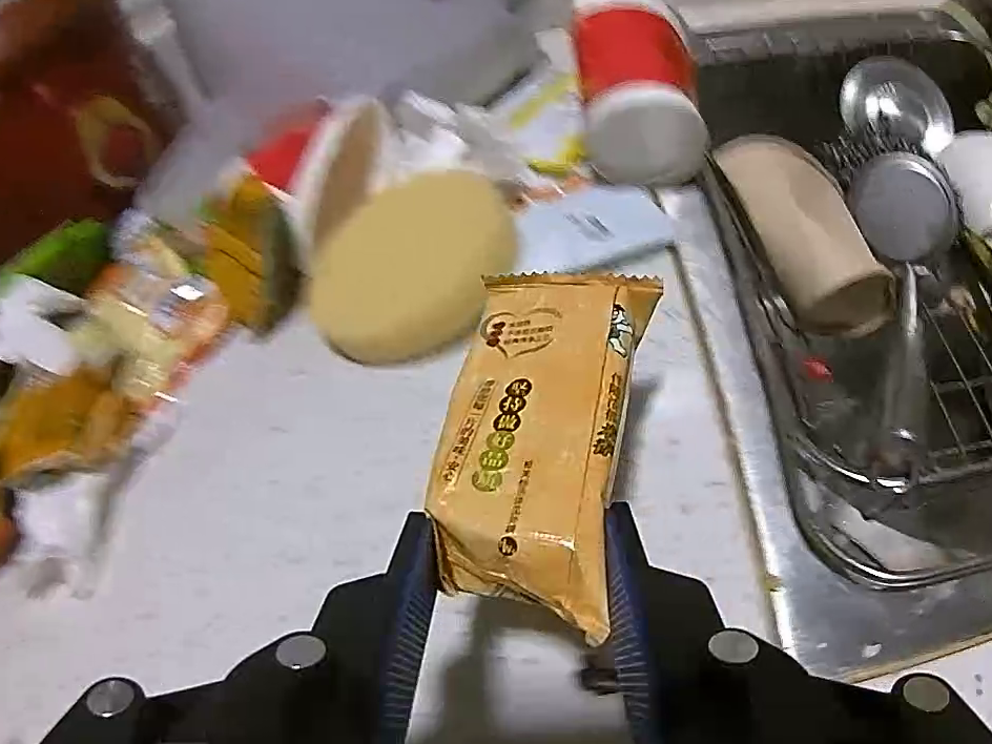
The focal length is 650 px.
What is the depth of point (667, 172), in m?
0.27
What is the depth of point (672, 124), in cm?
24.7
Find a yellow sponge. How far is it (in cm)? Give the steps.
Position in the image: (399, 275)
Endpoints: (315, 322), (511, 213)
Size in the image = √((511 − 315)² + (322 − 213)²) = 224 px
True size ≈ 8.7 cm
Distance from the camera = focal length × true size ÷ size in the image = 650 × 8.7 ÷ 224 = 25.2 cm
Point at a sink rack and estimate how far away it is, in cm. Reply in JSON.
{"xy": [972, 356], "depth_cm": 26.0}
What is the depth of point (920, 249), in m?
0.30
